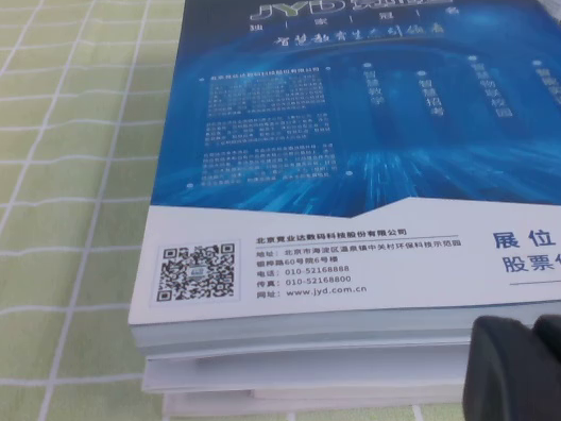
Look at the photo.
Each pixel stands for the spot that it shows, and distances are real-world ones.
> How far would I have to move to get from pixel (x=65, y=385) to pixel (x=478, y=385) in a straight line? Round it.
0.20 m
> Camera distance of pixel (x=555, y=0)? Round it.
0.39 m
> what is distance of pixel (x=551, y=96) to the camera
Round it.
0.30 m
